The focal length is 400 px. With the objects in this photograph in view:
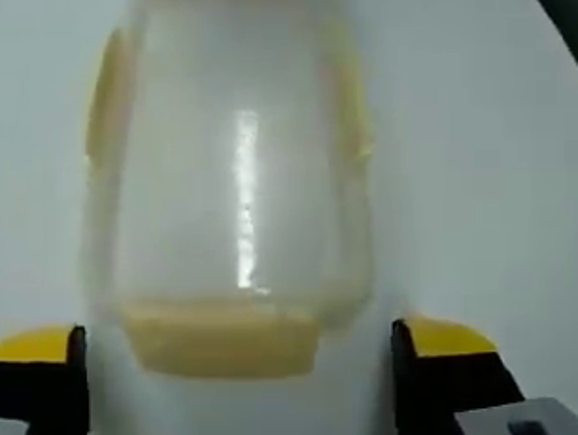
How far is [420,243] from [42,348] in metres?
0.139

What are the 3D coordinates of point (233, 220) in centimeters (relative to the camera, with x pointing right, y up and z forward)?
(-2.2, -0.1, 15.6)

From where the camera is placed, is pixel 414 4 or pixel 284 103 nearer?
pixel 284 103

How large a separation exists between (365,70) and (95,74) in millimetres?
136

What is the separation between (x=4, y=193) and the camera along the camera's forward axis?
0.151 m

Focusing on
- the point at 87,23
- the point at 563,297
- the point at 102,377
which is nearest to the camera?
the point at 102,377

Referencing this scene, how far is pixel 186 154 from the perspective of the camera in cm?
16.3

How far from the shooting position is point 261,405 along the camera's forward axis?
0.135 metres

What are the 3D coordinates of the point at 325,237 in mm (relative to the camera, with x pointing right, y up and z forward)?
(14, -8, 156)

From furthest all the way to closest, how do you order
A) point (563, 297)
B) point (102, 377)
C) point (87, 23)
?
point (87, 23) → point (563, 297) → point (102, 377)

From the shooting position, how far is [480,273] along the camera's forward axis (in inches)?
6.13

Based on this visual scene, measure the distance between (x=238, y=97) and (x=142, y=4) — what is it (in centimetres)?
8.8

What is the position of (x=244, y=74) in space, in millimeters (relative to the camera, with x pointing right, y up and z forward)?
(-20, 66, 178)

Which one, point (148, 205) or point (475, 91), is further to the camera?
point (475, 91)

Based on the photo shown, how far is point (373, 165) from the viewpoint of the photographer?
16.9 centimetres

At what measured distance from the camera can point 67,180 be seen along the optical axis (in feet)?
0.510

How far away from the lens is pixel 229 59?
181 mm

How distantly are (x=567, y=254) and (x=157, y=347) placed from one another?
0.185 meters

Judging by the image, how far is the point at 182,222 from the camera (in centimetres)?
15.4

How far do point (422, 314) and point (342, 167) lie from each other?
0.069m

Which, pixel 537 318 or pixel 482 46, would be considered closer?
pixel 537 318

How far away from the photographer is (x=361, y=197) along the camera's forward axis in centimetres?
16.3

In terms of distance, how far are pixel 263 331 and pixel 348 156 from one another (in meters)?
0.080
